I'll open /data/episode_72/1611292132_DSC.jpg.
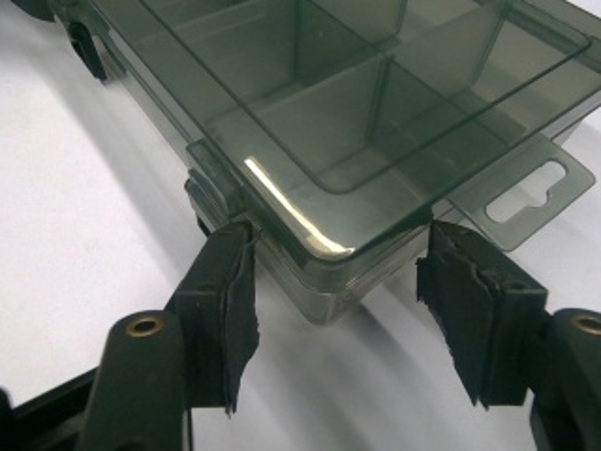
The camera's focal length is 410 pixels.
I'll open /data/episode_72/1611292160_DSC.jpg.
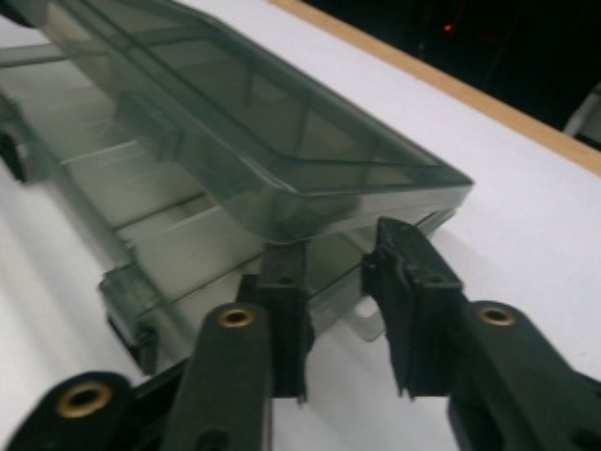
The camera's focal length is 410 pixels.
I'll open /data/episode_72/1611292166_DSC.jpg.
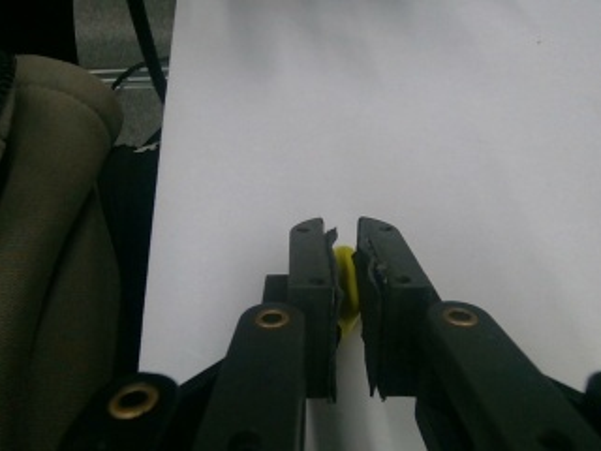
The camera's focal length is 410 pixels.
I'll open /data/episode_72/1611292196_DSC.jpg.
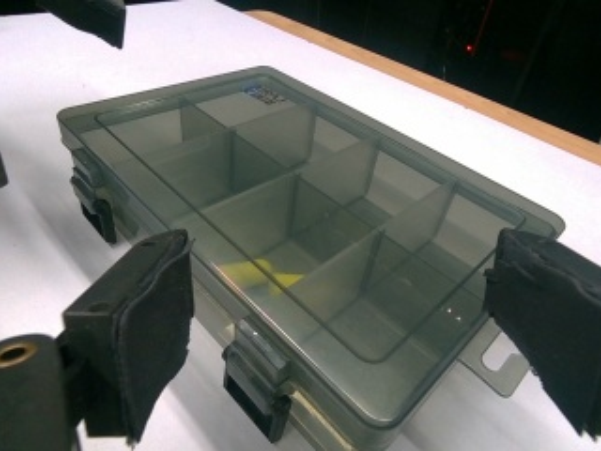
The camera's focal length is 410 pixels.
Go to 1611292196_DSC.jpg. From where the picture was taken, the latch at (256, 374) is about 5 inches away.
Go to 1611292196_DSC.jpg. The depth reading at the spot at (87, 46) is 15 inches.
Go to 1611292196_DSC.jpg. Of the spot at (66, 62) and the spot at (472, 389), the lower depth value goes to the spot at (472, 389).
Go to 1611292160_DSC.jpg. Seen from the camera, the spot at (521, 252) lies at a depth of 9 inches.
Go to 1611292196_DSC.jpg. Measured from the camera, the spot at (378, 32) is 57 inches away.
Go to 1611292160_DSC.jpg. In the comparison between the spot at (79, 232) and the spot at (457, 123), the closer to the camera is the spot at (79, 232).
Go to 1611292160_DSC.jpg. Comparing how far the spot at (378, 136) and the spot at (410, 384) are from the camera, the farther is the spot at (378, 136).
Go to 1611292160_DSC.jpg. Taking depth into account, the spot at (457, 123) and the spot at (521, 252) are 5 inches apart.
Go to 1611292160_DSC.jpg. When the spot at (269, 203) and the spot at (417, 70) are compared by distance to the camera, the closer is the spot at (269, 203).
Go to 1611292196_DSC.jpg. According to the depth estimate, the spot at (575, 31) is 61 inches from the camera.
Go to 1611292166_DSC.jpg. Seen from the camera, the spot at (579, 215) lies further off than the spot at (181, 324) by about 1 inch.
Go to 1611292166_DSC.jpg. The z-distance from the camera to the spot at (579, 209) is 5 inches.
